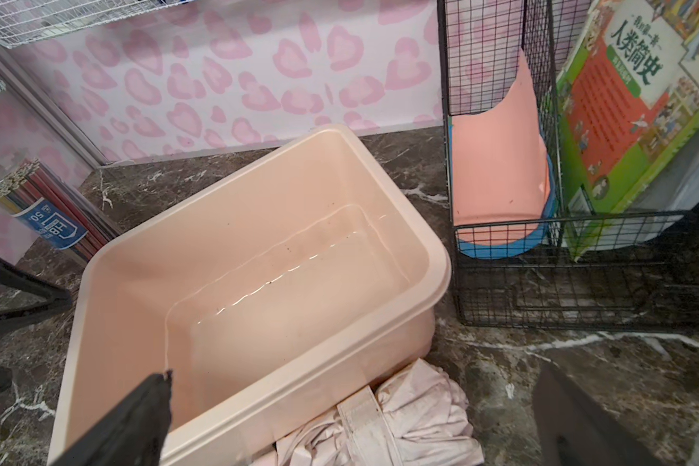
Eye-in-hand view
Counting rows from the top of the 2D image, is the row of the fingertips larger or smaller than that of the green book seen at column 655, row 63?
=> larger
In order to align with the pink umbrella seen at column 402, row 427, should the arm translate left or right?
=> right
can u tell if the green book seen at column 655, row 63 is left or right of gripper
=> right
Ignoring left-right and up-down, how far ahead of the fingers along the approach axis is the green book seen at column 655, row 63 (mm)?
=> 225
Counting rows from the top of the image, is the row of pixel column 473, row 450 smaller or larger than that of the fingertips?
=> larger
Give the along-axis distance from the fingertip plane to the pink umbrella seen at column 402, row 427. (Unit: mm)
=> 101
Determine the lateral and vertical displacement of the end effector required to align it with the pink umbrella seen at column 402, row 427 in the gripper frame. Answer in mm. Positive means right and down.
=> [45, 175]
